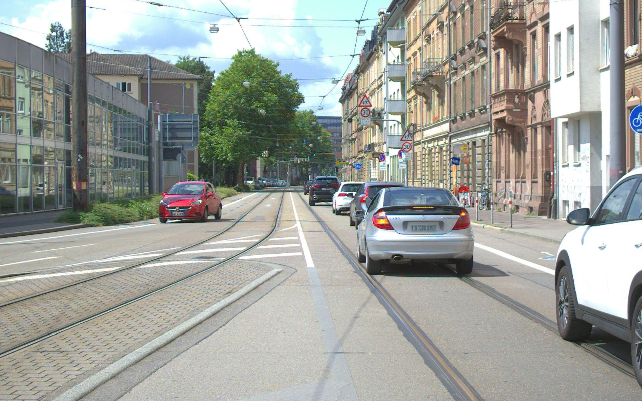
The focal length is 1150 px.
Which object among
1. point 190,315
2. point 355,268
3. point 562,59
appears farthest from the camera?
point 562,59

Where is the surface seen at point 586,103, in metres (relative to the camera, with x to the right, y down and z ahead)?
(8.13, -2.81, 34.73)

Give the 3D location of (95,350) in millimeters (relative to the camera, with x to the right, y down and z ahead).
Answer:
(-2016, 1378, 10319)

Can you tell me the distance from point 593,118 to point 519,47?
11.8m

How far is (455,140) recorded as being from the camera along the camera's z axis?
67.6 metres

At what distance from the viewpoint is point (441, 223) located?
687 inches

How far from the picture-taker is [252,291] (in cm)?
1520

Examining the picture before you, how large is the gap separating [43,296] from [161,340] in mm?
4636

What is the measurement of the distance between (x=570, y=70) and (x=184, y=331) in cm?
2807

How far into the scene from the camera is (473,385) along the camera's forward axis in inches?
345

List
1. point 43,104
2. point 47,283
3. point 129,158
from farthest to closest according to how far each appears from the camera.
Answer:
point 129,158
point 43,104
point 47,283

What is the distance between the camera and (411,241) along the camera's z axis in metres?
17.5

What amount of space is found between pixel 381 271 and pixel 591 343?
7.89m

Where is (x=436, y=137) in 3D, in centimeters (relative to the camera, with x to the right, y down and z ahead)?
(788, -391, 7642)

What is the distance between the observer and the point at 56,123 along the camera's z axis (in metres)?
49.8

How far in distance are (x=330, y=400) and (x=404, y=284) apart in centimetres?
876

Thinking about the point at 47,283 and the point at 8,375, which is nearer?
the point at 8,375

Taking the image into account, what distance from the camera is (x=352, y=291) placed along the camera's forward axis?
15.8 meters

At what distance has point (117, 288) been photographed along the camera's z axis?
52.6 ft

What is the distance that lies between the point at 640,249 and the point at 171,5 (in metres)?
21.8

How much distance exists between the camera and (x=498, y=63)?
2120 inches

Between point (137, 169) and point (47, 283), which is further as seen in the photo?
point (137, 169)

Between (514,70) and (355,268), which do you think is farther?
(514,70)
